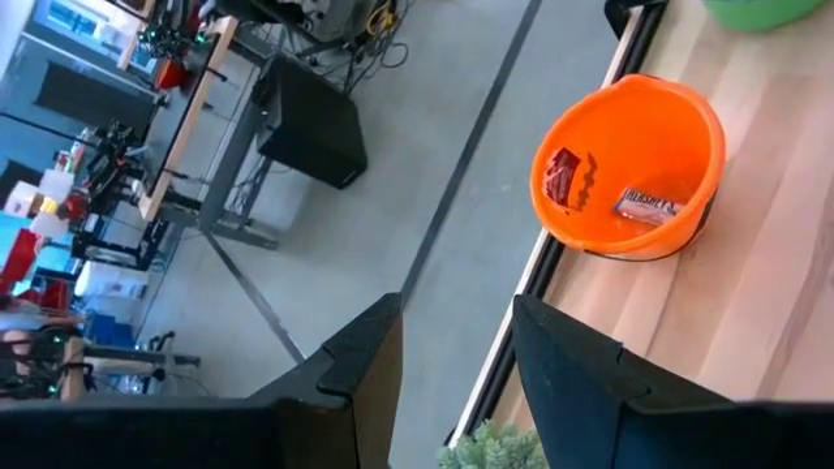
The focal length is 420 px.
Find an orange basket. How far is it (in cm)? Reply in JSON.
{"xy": [631, 170], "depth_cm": 48.0}
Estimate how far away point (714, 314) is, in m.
0.408
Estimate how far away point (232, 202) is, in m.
2.946
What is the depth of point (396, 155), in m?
2.303
